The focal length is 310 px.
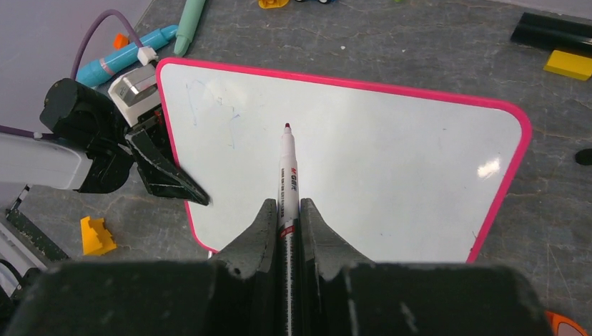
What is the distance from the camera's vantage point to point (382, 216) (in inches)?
12.14

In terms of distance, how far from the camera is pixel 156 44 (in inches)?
24.43

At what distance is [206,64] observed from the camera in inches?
11.80

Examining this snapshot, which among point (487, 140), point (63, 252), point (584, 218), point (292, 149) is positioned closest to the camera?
point (292, 149)

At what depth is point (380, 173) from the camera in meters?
0.29

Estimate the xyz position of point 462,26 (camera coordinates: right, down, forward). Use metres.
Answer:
(0.257, -0.219, 0.476)

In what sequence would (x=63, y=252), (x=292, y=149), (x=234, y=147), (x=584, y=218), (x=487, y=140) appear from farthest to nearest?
(x=63, y=252) > (x=584, y=218) > (x=234, y=147) > (x=487, y=140) > (x=292, y=149)

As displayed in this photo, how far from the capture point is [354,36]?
522mm

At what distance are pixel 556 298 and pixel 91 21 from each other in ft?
3.06

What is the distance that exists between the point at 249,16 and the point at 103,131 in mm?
379

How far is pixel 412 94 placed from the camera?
0.24 metres

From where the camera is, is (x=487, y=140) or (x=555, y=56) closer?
(x=487, y=140)

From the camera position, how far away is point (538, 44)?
1.410ft

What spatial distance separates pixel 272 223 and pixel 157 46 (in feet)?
2.10

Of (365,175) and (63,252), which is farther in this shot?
(63,252)

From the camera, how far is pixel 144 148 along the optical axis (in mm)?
361

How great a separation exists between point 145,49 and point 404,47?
1.238 feet

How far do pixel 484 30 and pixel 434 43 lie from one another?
7.2cm

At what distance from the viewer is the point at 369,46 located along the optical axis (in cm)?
51.0

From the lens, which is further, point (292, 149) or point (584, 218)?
point (584, 218)

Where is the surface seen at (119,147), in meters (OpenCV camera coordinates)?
(-0.210, -0.024, 0.365)

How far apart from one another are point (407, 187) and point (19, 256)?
0.72m

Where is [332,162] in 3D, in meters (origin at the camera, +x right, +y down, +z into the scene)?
(0.035, -0.005, 0.300)
